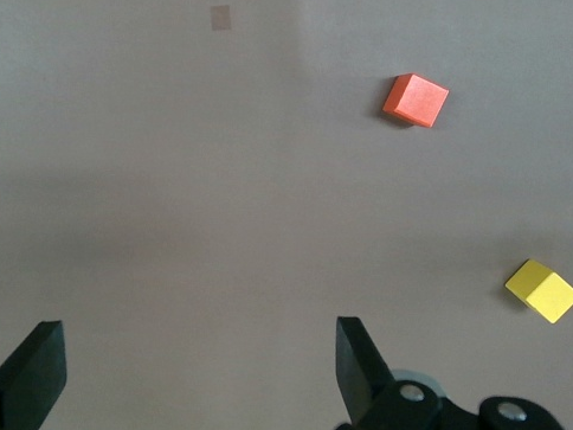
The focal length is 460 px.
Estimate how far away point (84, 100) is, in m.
0.584
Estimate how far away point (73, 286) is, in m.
0.616
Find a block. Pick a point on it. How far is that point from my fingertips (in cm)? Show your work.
Where the fingertips would meet: at (203, 326), depth ≈ 16.4 cm
Block: at (538, 284), depth ≈ 57.2 cm
Forward = object depth − fingertip depth = 57.2 − 16.4 = 40.8 cm
Right of the fingertips ≈ 39.5 cm
Down from the fingertips ≈ 10.3 cm
Total distance = √(forward² + right² + down²) = √(40.8² + 39.5² + 10.3²) = 57.7 cm
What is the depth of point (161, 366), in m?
0.631
